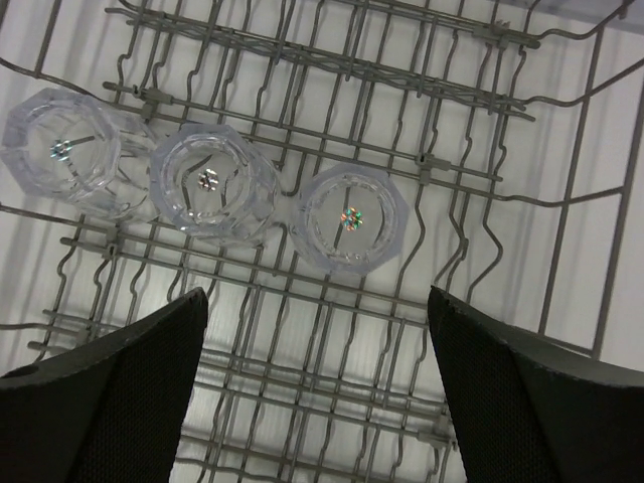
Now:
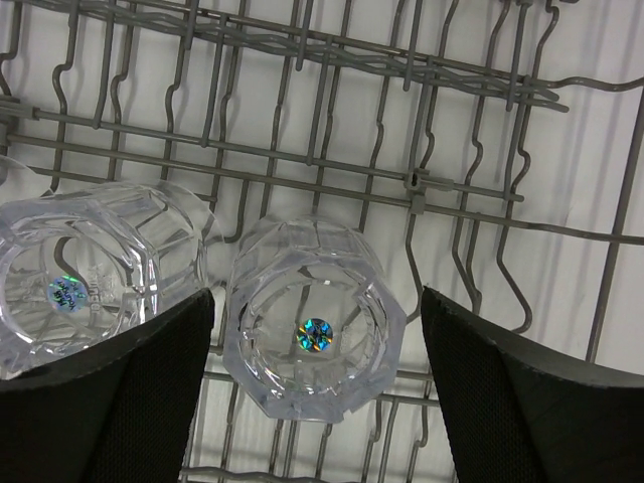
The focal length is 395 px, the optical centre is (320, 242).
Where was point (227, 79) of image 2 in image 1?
[298, 87]
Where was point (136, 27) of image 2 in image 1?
[242, 50]
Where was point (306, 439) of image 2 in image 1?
[333, 348]
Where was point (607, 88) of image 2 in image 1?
[561, 104]
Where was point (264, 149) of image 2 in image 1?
[319, 132]
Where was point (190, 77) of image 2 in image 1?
[272, 85]
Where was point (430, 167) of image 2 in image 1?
[434, 152]
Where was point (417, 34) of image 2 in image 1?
[427, 64]
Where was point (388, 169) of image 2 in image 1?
[405, 152]
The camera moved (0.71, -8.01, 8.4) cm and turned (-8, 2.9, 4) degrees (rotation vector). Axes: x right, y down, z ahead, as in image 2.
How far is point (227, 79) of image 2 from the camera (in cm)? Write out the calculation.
In image 1: (298, 87)
Lens distortion: small
Without the rotation = (298, 87) rotated by (8, -2.9, -4) degrees = (262, 21)
Shift in y = 21 - 79 = -58 px
Pixels from centre = 21 - 242 = -221 px
Depth = (focal length · move down - pixels from centre · move ahead) / shift = (395 · (-8.01) - (-221) · 8.4) / (-58) = (-3163.95 - (-1856.4)) / (-58) = -1307.55 / (-58) = 22.5 cm
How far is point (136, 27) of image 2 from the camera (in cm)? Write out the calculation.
In image 1: (242, 50)
Lens distortion: small
Without the rotation = (242, 50) rotated by (8, -2.9, -4) degrees = (197, -19)
Shift in x = 197 - 136 = 61 px
Pixels from centre = 197 - 320 = -123 px
Depth = (focal length · move right - pixels from centre · move ahead) / shift = (395 · 0.71 - (-123) · 8.4) / 61 = (280.45 - (-1033.2)) / 61 = 1313.65 / 61 = 21.5 cm
